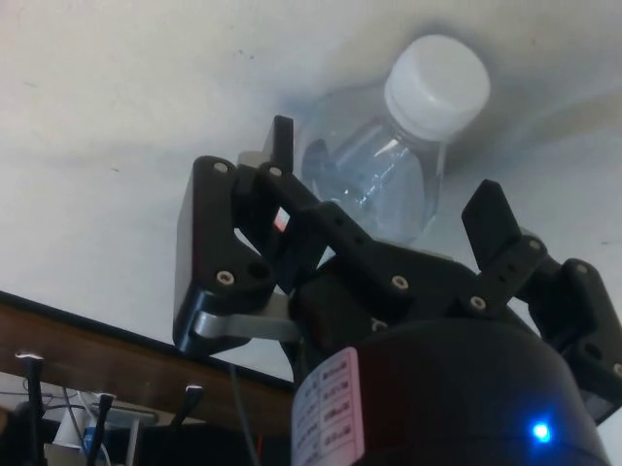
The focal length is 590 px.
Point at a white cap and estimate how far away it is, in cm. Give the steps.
Location: (437, 87)
Edge pixels: (399, 124), (472, 51)
Apparent size = sqrt((472 - 399)^2 + (124 - 51)^2) = 103 px
Actual size: about 3.4 cm
Depth = focal length * actual size / apparent size = 590 * 3.4 / 103 = 19.5 cm
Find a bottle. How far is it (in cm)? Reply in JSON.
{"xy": [370, 146], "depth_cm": 23.5}
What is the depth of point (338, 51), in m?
0.233
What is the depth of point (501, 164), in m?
0.289
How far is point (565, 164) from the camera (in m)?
0.284
